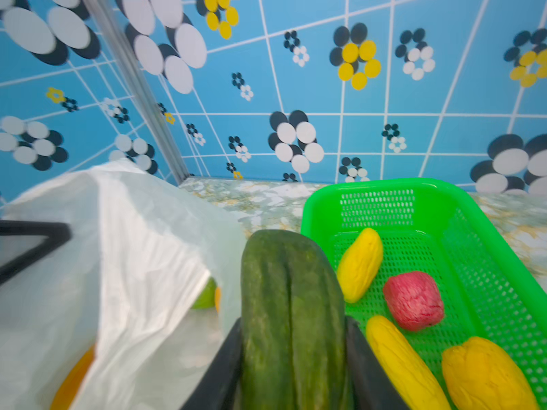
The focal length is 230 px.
does pixel (259, 167) exceed 1 m in distance from the camera
1) No 2) Yes
Answer: 1
ok so the long green fruit @ (285, 284) and pixel (490, 152), which one is further away from the camera in this shot
1) pixel (490, 152) 2) the long green fruit @ (285, 284)
Answer: 1
What depth does the camera see pixel (454, 35) at?
1) 0.102 m 2) 0.053 m 3) 0.194 m 4) 0.371 m
Answer: 4
What's the distance from my viewpoint to pixel (340, 62)?
1) 0.473 m 2) 0.754 m 3) 1.202 m 4) 1.916 m
Answer: 1
Depth of pixel (317, 300) from the viewer?
1) 0.177 m 2) 0.120 m 3) 0.081 m 4) 0.055 m
Answer: 3
